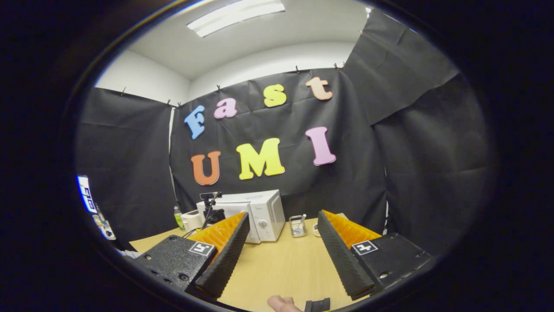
Of the point at (188, 143) and the point at (341, 148), the one nearer the lens is the point at (341, 148).
Of the point at (167, 208) and the point at (177, 182), the one nearer the lens is the point at (167, 208).
The point at (292, 127) sits 39 in from the camera.
Measured from the camera, the point at (231, 193) is 38 in away.
A straight line from the point at (341, 148) to the point at (167, 208) would be 61 in long.
Looking through the camera, the point at (288, 158) is about 38 in away.
The distance separating the point at (188, 143) and the point at (288, 158) is roughly 37 in.
